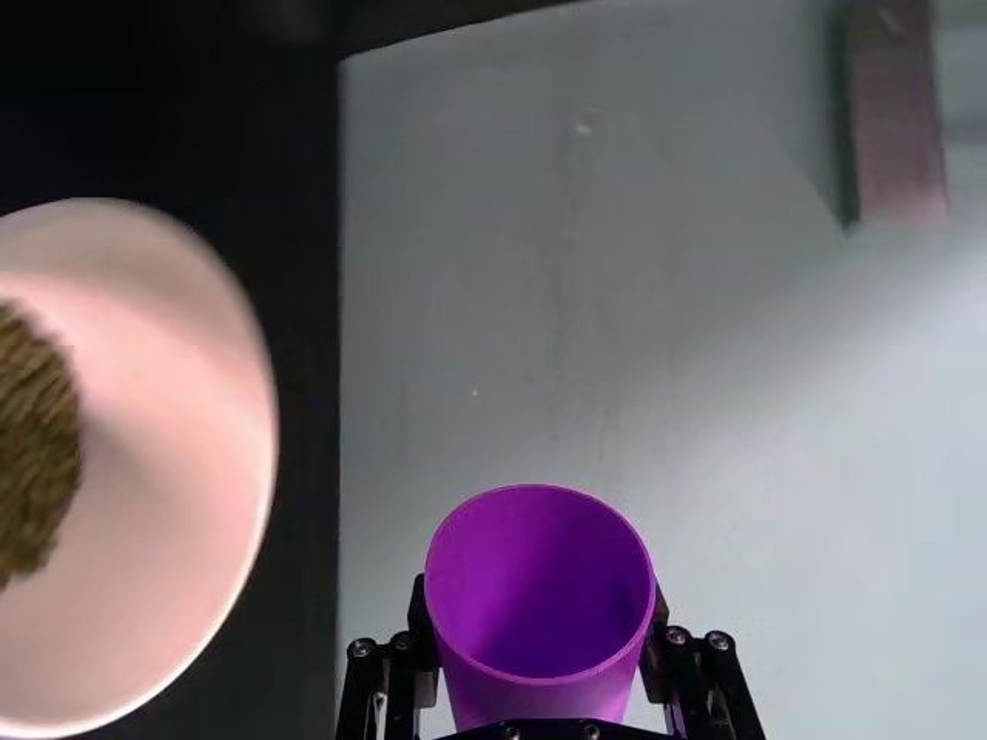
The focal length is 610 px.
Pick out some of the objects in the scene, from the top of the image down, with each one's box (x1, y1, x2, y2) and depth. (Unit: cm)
- brown rectangular block: [847, 0, 948, 222], 65.9 cm
- pink bowl: [0, 200, 278, 738], 20.9 cm

